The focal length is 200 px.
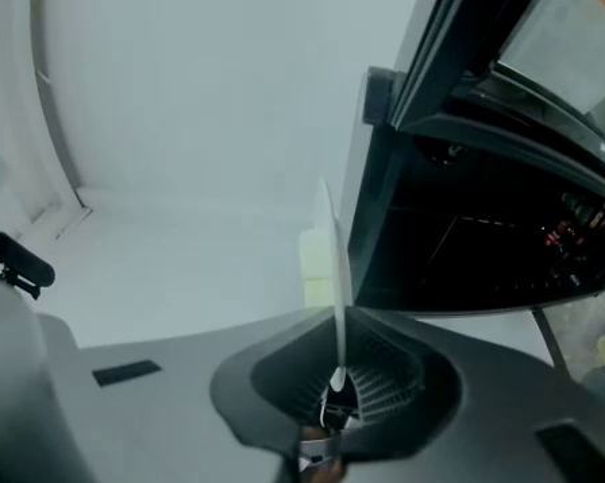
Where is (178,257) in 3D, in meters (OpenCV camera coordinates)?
(-0.589, 0.085, 0.952)

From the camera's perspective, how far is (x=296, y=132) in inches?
24.89

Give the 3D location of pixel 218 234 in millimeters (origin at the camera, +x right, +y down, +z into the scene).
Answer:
(-422, -30, 1027)

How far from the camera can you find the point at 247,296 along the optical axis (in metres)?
0.820

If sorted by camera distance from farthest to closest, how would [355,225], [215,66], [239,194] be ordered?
[239,194] > [215,66] > [355,225]

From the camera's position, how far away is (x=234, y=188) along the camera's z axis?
0.857 meters

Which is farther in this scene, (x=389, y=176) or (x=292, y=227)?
(x=292, y=227)

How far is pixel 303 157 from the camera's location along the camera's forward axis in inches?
27.18

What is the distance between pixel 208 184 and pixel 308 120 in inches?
20.85

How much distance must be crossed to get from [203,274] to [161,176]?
0.508m

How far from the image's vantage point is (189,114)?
0.659m

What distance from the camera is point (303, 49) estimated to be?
44.1cm

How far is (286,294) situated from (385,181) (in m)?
0.710

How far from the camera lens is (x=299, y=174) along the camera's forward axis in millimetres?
745

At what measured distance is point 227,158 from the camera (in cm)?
76.1

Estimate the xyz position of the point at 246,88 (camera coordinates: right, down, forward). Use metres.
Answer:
(-0.205, -0.482, 0.558)

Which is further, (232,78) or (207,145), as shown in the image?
(207,145)

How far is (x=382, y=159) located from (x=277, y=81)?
578mm

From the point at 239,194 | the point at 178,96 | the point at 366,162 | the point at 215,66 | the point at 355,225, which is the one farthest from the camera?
the point at 239,194

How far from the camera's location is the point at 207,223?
40.38 inches

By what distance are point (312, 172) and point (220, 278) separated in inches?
22.86

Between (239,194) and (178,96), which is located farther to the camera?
(239,194)

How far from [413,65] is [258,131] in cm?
70.3
